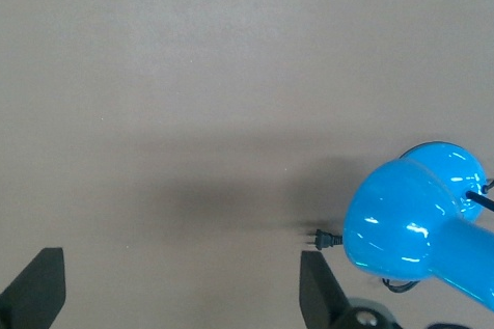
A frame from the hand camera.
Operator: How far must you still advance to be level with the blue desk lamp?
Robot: 16.3 cm
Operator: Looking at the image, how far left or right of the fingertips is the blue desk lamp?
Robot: 17.7 cm right
